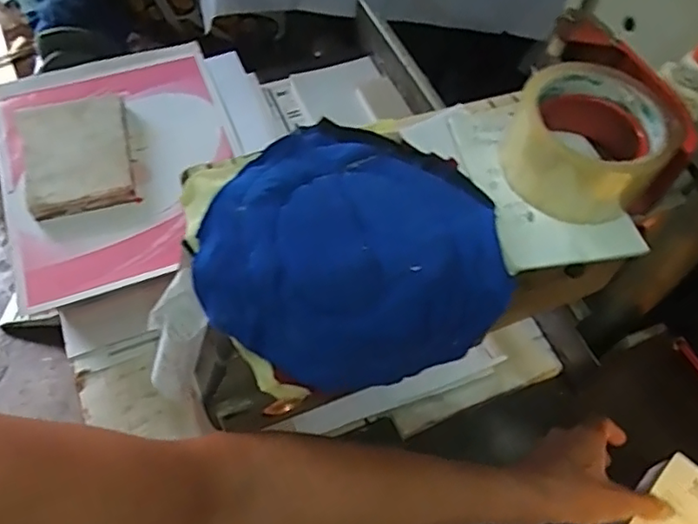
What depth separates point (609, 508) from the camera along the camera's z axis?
0.46m

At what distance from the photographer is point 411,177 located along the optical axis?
37.0 centimetres

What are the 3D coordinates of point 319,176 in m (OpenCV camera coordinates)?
(-0.019, -0.053, 0.368)

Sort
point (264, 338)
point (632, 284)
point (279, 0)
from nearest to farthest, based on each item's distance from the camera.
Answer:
point (264, 338) < point (632, 284) < point (279, 0)

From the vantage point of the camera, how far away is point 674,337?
2.171 feet

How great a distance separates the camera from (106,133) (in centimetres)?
61.6

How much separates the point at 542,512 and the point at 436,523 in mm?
92

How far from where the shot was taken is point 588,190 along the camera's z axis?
36.4cm

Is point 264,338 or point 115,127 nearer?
point 264,338

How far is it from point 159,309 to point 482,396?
0.34m

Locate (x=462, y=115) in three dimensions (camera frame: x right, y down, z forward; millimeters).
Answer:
(80, -104, 419)

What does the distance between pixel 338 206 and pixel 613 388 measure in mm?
434

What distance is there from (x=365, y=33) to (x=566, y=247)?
2.013ft

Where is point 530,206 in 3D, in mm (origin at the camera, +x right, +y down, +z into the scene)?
(116, -35, 378)

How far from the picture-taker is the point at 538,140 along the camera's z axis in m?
0.36

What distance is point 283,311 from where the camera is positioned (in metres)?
0.34

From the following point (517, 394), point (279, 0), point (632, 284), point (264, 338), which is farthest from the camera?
point (279, 0)

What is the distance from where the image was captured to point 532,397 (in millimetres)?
622

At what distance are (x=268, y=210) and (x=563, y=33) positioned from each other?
0.23m

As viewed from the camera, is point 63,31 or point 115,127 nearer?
point 115,127

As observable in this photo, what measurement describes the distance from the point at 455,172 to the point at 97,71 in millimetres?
520

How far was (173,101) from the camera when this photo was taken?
2.196ft
